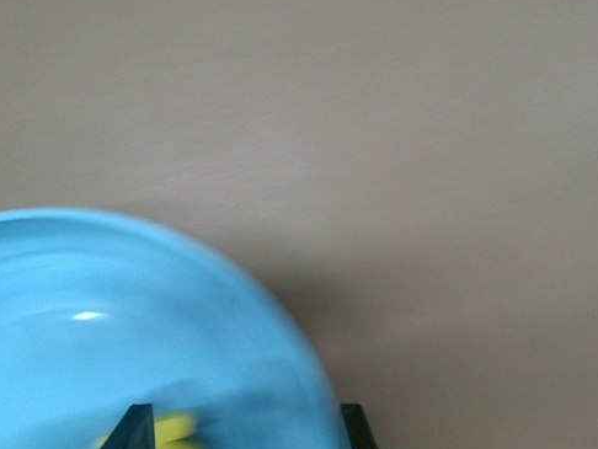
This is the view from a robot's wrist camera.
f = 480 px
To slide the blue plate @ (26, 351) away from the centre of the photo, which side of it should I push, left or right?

Right

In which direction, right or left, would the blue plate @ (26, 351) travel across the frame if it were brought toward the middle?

Right

